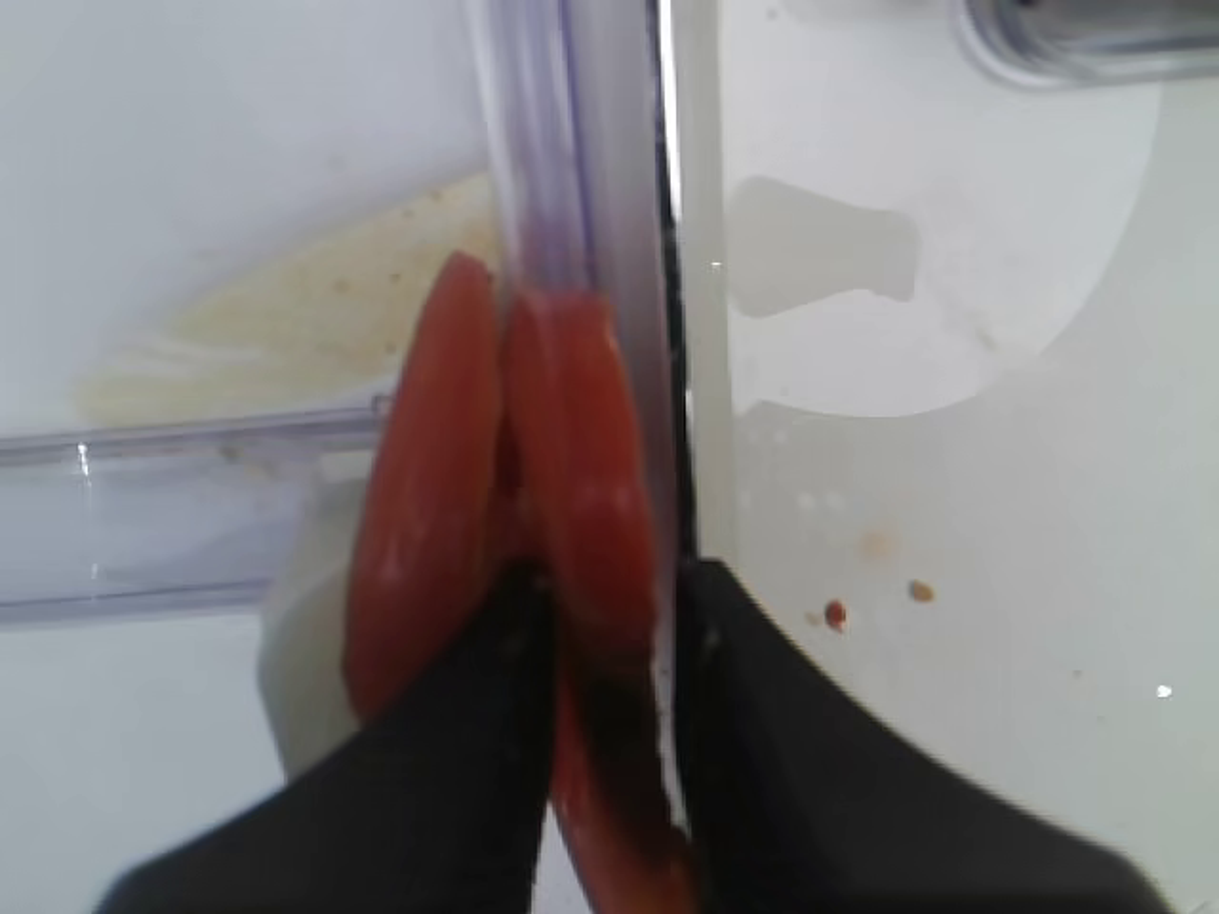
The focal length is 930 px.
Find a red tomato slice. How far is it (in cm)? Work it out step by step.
Position in the image: (421, 562)
Endpoints: (373, 477), (490, 503)
Apparent size = sqrt((490 - 373)^2 + (503 - 477)^2) = 120 px
True size: about 1.3 cm
Depth = focal length * true size / apparent size = 930 * 1.3 / 120 = 10.1 cm
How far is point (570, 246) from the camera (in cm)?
13.9
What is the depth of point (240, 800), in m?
0.19
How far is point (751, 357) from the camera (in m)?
0.15
